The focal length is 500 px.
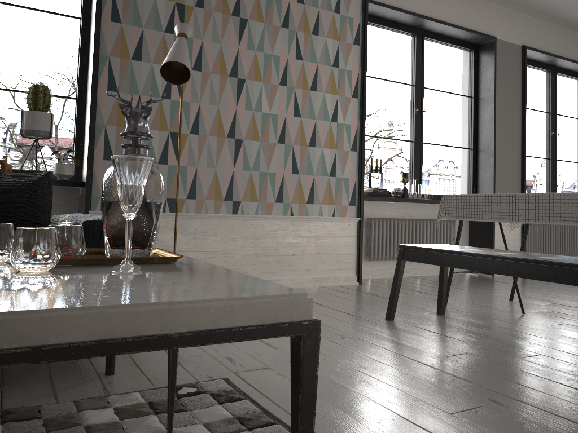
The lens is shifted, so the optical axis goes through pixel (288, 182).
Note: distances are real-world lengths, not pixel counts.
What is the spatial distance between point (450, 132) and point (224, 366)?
164 ft

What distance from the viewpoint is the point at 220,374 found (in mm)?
1928

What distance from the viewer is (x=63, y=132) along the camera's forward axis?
31.7m

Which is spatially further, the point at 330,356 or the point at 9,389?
the point at 330,356

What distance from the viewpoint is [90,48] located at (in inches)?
140

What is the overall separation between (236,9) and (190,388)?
3.09 m

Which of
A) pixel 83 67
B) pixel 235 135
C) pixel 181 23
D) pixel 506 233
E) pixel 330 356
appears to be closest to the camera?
pixel 330 356

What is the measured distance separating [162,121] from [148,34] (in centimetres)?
64

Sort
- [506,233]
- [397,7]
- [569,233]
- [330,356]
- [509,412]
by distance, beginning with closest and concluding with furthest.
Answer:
[509,412] < [330,356] < [397,7] < [506,233] < [569,233]

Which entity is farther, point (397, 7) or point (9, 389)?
point (397, 7)

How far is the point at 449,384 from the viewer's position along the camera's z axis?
74.5 inches

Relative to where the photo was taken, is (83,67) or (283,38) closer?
(83,67)

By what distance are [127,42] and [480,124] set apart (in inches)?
153

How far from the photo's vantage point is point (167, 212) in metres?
3.66

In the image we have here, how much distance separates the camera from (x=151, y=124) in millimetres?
3628

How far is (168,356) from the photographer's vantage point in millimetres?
1389

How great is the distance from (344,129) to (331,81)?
0.44 meters

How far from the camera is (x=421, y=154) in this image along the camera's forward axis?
5194 mm

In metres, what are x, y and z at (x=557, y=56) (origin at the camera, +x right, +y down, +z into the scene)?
(3.25, -1.52, 6.04)

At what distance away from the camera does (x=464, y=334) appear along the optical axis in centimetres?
271

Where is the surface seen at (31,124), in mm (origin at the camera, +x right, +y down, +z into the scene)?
(-1643, -372, 3192)

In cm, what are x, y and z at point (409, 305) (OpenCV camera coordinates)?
(84, 87, 350)

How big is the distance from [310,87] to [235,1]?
36.6 inches
